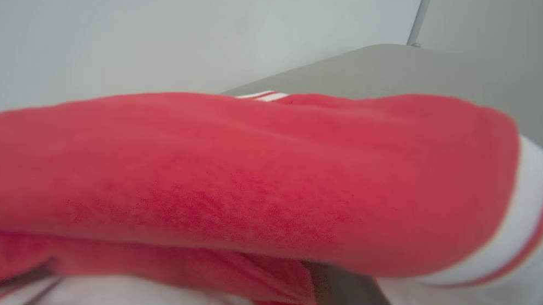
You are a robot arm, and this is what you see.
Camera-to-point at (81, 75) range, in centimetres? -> Around 34.1 cm
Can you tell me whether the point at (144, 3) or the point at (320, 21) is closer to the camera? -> The point at (144, 3)
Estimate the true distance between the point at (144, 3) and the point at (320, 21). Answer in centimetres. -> Around 36.5 cm
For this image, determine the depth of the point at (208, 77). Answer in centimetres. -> Around 47.4 cm
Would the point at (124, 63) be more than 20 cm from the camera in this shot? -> Yes
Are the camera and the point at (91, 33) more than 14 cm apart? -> Yes
